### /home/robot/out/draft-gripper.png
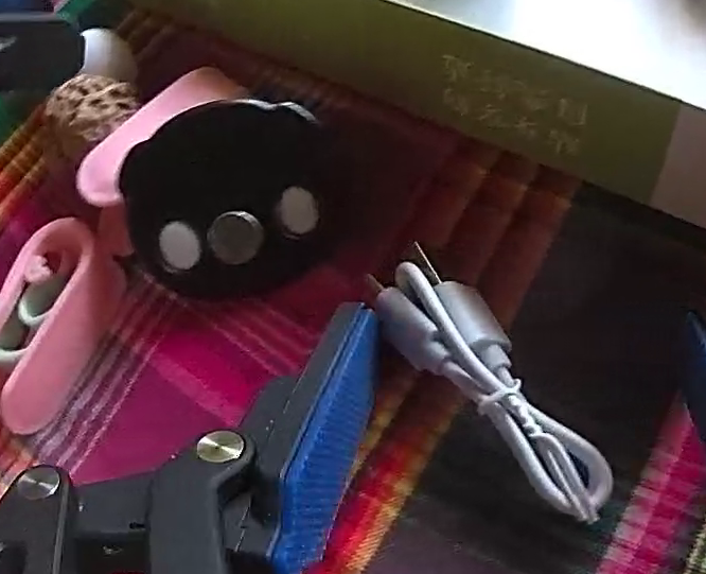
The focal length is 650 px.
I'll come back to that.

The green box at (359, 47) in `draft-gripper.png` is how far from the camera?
Approx. 0.144m
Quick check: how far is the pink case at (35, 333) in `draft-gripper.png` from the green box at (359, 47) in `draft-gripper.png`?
Approx. 0.101m
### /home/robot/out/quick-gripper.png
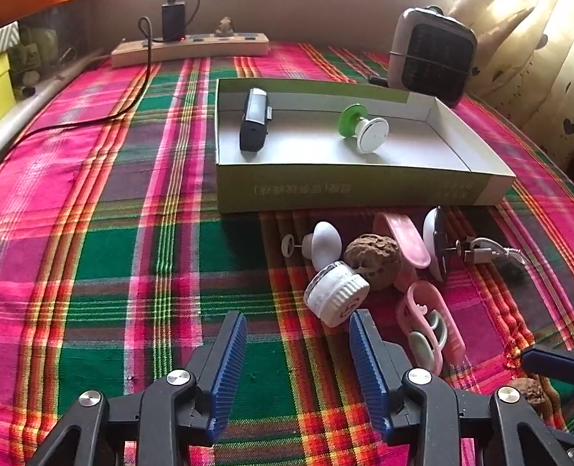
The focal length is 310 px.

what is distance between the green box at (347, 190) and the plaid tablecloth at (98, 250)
Approx. 0.157m
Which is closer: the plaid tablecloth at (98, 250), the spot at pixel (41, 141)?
The plaid tablecloth at (98, 250)
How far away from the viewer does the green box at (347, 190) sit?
Approx. 0.187m
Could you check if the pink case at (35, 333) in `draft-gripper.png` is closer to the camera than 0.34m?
Yep
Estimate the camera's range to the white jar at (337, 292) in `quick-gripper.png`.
Approx. 0.129m
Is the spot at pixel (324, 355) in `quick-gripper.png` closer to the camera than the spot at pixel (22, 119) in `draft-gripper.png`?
Yep
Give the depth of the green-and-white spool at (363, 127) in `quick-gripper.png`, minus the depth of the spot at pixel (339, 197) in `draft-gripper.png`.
0.088m
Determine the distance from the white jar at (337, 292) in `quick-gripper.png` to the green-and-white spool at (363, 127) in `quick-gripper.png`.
Approx. 0.155m
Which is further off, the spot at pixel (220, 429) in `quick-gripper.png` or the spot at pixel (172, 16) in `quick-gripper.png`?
The spot at pixel (172, 16) in `quick-gripper.png`
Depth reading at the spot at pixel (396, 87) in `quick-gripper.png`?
Approx. 0.363m
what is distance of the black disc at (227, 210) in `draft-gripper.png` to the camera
Approx. 0.132m
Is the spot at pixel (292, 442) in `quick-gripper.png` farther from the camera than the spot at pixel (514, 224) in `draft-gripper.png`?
Nope
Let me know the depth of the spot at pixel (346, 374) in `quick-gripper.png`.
Approx. 0.128m
